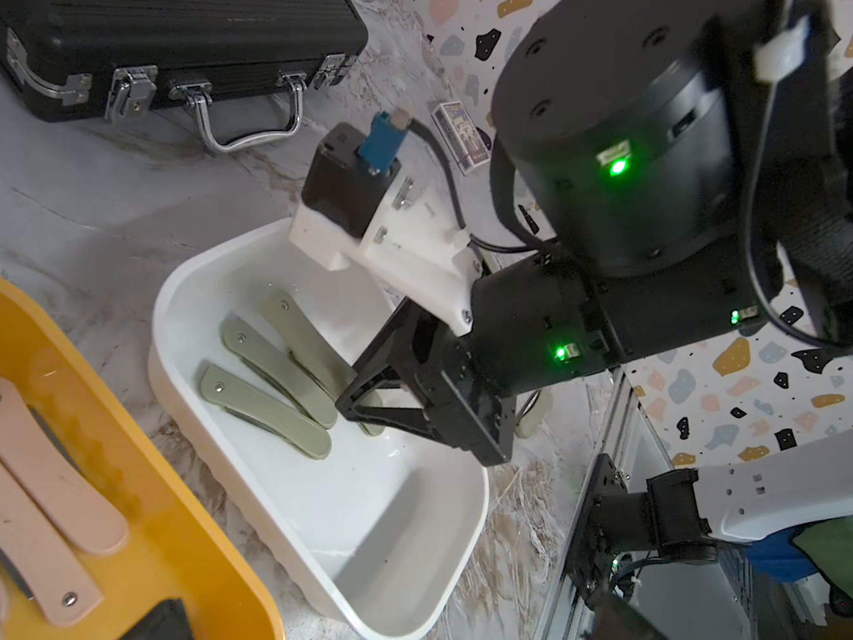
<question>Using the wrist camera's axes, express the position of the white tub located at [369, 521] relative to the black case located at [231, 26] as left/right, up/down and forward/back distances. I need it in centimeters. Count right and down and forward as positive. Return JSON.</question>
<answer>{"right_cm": 9.2, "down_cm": 32.5, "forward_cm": 3.2}</answer>
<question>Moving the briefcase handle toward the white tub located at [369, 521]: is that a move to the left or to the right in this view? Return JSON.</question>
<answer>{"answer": "right"}</answer>
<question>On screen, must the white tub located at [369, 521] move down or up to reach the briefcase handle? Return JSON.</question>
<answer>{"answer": "up"}</answer>
